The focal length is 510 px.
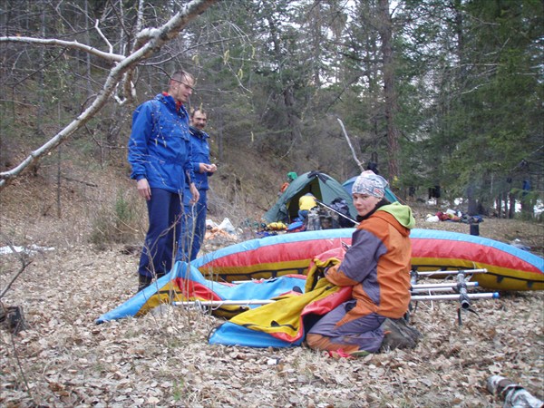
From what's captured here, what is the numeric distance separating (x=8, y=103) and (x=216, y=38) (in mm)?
4570

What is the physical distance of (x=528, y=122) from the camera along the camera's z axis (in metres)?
8.26

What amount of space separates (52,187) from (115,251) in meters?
6.80

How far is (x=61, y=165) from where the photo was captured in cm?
1276

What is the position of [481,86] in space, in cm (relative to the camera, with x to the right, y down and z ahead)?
(372, -208, 910)

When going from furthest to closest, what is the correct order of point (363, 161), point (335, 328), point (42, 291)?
1. point (363, 161)
2. point (42, 291)
3. point (335, 328)

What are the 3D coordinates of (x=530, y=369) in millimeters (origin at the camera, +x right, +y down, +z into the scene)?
(1610, 1029, 3197)

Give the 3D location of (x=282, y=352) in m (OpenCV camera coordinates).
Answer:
(0.07, 1.01, 3.49)

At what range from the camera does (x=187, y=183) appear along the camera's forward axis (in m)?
4.93

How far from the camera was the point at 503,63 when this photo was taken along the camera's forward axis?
26.1 ft

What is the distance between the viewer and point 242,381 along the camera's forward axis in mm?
2971

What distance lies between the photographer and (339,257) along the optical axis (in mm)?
3996

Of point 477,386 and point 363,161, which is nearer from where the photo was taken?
point 477,386

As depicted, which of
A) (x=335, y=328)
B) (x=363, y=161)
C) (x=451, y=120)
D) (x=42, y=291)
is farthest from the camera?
(x=363, y=161)

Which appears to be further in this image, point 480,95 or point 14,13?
point 480,95

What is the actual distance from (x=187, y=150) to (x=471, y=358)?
114 inches

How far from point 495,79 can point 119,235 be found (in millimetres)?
6443

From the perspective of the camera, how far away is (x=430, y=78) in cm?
982

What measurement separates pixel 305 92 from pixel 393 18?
5185 millimetres

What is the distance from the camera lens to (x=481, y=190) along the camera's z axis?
14.9 m

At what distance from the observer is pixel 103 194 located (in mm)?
9266

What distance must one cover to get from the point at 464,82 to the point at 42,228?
7838 millimetres

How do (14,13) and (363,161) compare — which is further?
(363,161)
